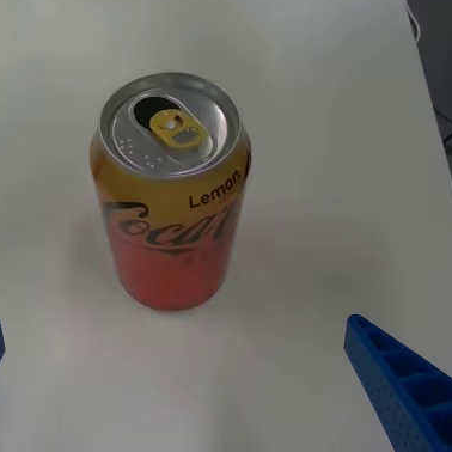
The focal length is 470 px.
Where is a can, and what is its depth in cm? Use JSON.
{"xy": [170, 173], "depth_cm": 16.9}
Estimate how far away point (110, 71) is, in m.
0.377
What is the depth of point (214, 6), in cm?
42.5
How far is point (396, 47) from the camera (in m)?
0.393
